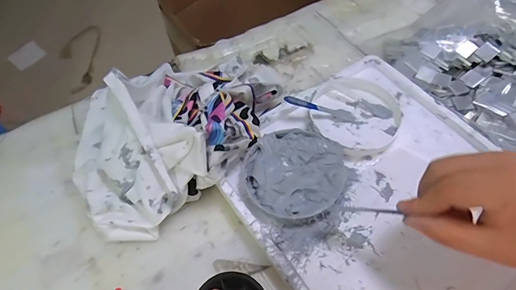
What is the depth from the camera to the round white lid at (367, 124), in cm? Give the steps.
Edges: (308, 113), (403, 114)
True size across the view ≈ 10.6 cm
Size in the image = √((403 − 308)² + (114 − 113)²) = 95 px
Focal length ≈ 360 px
Depth = focal length × true size / size in the image = 360 × 10.6 / 95 = 40.2 cm
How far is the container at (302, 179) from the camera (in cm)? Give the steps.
Edges: (243, 173), (349, 173)
True size across the view ≈ 10.6 cm
Size in the image = 349 − 243 = 106 px
Depth = focal length × true size / size in the image = 360 × 10.6 / 106 = 36.0 cm
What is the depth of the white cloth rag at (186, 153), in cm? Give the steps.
Edges: (106, 238), (272, 72)
True size across the view ≈ 24.9 cm
Size in the image = √((272 − 106)² + (238 − 72)²) = 235 px
Depth = focal length × true size / size in the image = 360 × 24.9 / 235 = 38.1 cm
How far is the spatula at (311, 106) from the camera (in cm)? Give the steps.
Edges: (284, 97), (355, 118)
True size across the view ≈ 8.3 cm
Size in the image = √((355 − 284)² + (118 − 97)²) = 74 px
Depth = focal length × true size / size in the image = 360 × 8.3 / 74 = 40.4 cm
